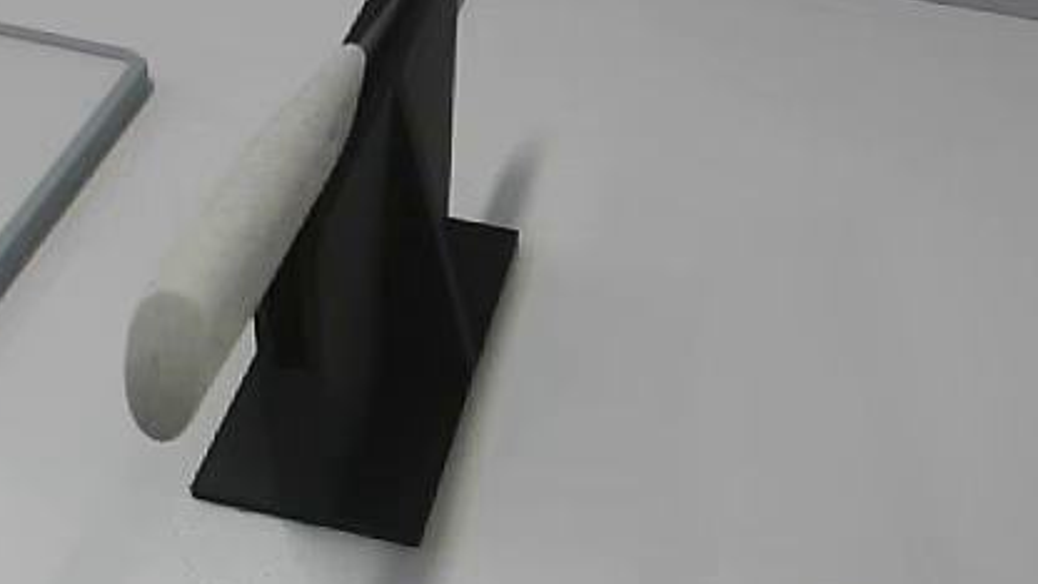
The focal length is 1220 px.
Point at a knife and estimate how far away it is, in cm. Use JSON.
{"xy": [220, 265], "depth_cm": 26.2}
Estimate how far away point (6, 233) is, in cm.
46.4
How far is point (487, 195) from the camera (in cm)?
50.7
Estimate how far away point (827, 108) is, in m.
0.560
